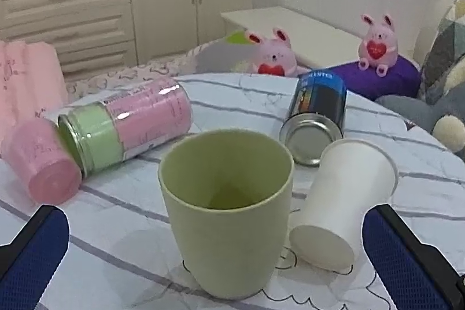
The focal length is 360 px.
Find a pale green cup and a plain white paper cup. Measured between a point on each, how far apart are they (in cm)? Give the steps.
Pale green cup: pixel (225, 183), depth: about 25.1 cm
Plain white paper cup: pixel (357, 177), depth: about 24.9 cm
Gap in the image plane: about 9.9 cm
Depth gap = 25.1 - 24.9 = 0.2 cm
Total distance = sqrt(gap in the image plane^2 + depth gap^2) = sqrt(9.9^2 + 0.2^2) = 9.9 cm
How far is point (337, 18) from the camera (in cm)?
158.5
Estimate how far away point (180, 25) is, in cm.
212.0
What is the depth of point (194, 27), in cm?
216.9
